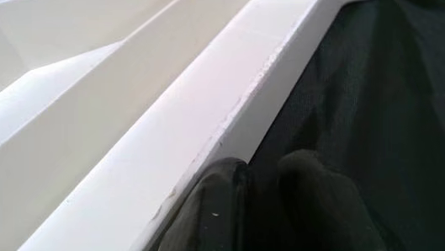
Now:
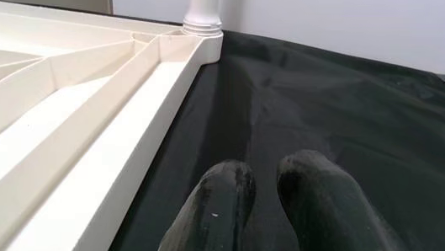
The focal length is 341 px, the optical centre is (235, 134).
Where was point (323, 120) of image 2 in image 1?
out of view
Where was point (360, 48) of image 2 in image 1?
out of view
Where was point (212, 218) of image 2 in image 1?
on the gripper
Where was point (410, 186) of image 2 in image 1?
out of view
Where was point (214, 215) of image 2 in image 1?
on the gripper
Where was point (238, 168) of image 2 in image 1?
on the gripper
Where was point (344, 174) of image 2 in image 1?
on the gripper
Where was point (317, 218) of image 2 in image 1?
on the gripper
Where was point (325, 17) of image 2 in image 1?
out of view
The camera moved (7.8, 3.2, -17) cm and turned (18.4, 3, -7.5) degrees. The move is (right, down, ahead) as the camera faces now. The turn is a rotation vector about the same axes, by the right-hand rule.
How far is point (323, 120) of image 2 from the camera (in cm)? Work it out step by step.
Same point in image 1: out of view, so can't triangulate
Depth ≈ 28.4 cm
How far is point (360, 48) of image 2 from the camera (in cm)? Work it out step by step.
Same point in image 1: out of view, so can't triangulate
Depth ≈ 49.0 cm
